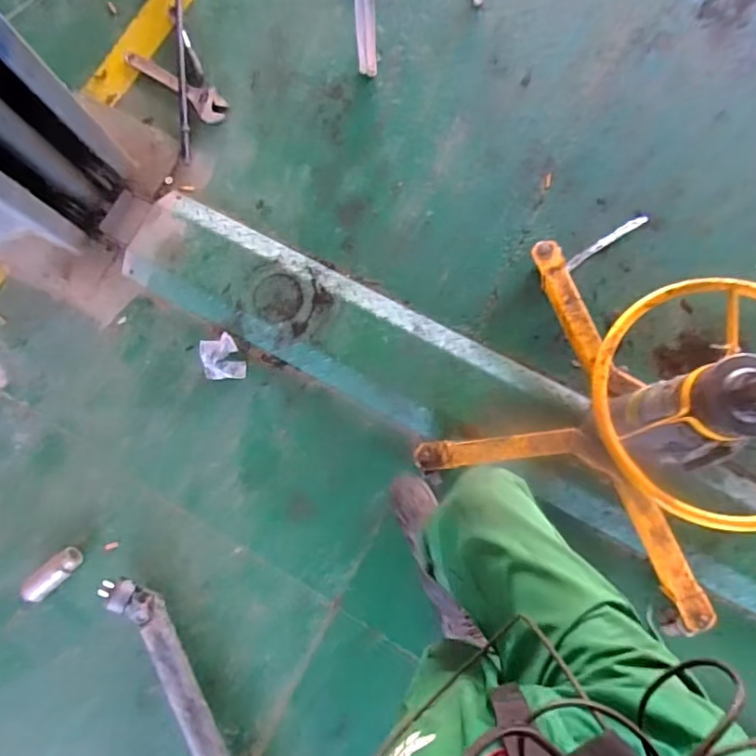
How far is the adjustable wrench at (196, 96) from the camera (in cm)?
149.5
